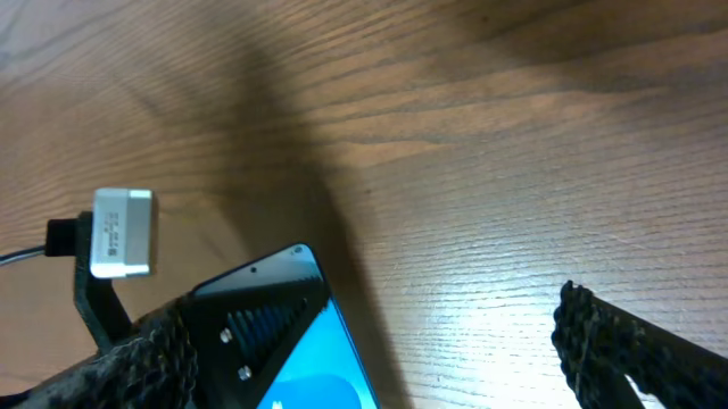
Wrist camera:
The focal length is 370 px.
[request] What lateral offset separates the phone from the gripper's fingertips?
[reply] Left 2.4 cm.
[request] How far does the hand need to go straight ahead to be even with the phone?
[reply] 8.8 cm.
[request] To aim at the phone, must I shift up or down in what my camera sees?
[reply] Down.
